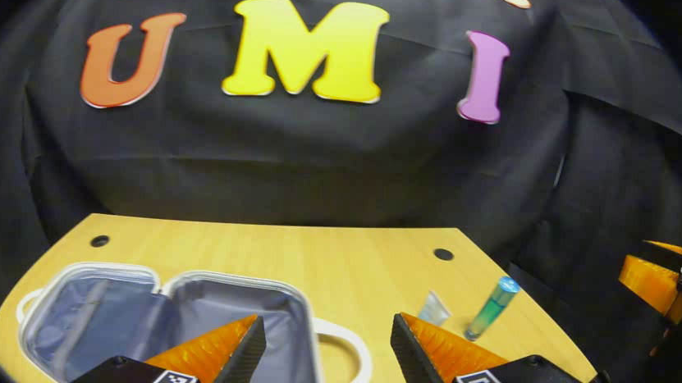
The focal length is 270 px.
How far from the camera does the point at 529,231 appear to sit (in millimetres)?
730

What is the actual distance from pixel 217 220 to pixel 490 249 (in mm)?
867

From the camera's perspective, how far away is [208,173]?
0.549 meters

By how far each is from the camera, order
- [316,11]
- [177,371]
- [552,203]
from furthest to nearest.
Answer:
[552,203]
[316,11]
[177,371]

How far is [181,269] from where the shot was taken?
1.315 feet

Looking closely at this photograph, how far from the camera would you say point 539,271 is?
25.31 inches

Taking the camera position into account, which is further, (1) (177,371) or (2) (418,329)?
(2) (418,329)

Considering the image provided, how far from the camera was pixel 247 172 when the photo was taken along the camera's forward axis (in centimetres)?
56.5

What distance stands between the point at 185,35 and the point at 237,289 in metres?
0.605

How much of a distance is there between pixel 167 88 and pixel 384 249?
0.658 meters

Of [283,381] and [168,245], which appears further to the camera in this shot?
[168,245]

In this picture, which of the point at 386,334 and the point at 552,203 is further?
the point at 552,203

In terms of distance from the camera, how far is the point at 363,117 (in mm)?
560

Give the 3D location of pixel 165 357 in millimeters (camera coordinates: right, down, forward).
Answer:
(-74, 78, 68)

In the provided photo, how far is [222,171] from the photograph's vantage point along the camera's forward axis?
55.4cm

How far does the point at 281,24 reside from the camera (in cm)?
44.5

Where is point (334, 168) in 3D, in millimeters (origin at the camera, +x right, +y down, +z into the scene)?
(-15, -60, 598)

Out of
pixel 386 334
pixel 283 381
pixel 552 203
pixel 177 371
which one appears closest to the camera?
pixel 177 371

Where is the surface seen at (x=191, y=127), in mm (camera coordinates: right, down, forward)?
(-333, -169, 500)

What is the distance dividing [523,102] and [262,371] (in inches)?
36.49

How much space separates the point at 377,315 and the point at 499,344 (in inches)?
8.95

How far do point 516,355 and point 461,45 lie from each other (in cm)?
77.3

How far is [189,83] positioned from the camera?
459 mm
